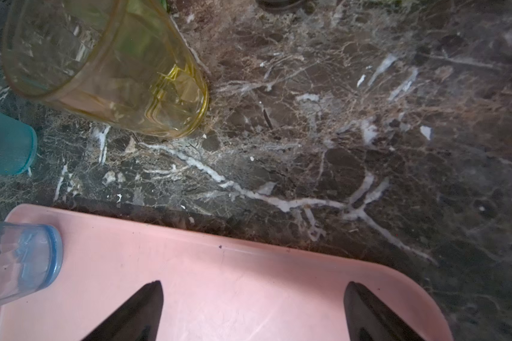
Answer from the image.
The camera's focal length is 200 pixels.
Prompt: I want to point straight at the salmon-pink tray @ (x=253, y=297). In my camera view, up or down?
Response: I'd say down.

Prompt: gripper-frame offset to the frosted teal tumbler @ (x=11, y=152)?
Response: It's 25.7 centimeters to the left, 1.4 centimeters up and 14.8 centimeters forward.

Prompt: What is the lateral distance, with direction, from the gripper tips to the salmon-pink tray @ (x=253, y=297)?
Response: Roughly 0.2 centimeters to the right for the salmon-pink tray @ (x=253, y=297).

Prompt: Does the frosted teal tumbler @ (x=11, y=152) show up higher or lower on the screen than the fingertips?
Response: In the image, the frosted teal tumbler @ (x=11, y=152) appears higher than the fingertips.

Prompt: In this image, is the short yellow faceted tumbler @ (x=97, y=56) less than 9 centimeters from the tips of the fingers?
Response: Nope

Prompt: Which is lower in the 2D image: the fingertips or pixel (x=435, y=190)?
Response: In the 2D image, the fingertips appear lower than pixel (x=435, y=190).

